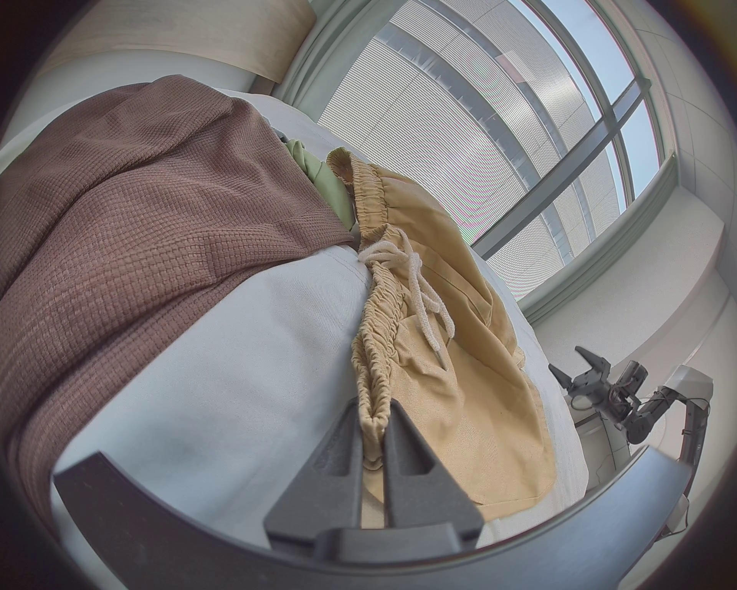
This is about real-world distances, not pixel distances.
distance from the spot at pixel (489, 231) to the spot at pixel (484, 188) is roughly 34 centimetres
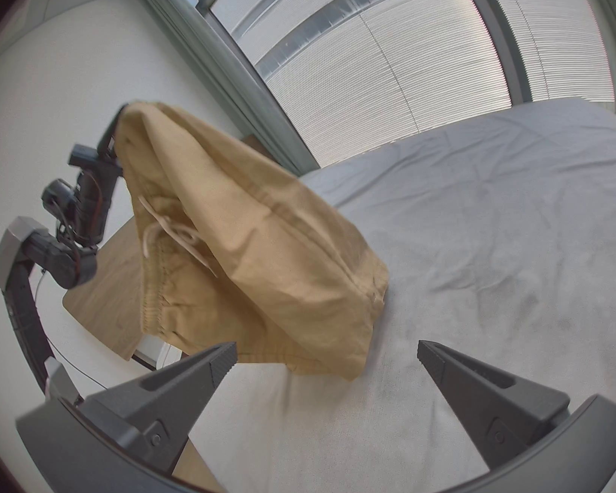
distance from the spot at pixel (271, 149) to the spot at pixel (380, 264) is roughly 134 centimetres
